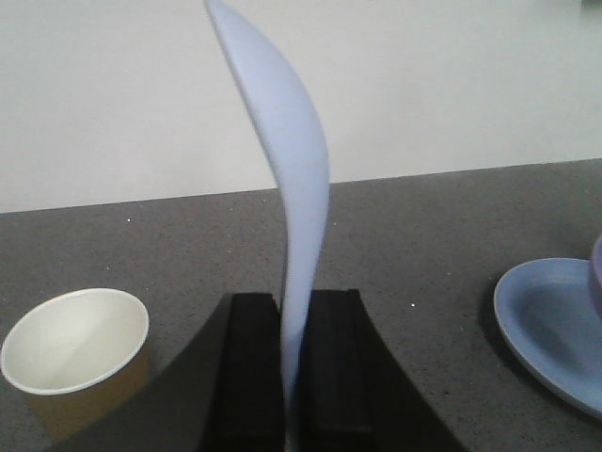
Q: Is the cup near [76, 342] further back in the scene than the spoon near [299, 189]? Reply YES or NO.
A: YES
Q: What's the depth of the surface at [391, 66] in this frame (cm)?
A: 68.3
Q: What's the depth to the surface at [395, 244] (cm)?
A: 61.4
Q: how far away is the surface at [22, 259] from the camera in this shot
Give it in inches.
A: 22.8
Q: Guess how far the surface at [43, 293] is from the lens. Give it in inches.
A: 20.7
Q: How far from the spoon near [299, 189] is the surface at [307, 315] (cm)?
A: 2.8
